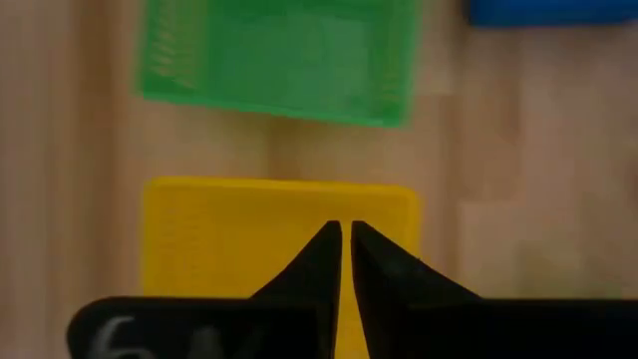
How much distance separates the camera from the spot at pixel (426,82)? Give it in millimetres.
234 mm
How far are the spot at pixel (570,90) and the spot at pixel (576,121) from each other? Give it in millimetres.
23 mm
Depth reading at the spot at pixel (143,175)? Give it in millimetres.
230 mm
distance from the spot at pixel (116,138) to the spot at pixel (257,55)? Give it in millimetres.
117 mm
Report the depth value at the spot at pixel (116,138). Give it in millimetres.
228 mm
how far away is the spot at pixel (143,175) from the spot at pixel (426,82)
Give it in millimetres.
215 mm
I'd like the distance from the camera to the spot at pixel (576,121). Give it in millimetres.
239 mm
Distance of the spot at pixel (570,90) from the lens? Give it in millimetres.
237 mm
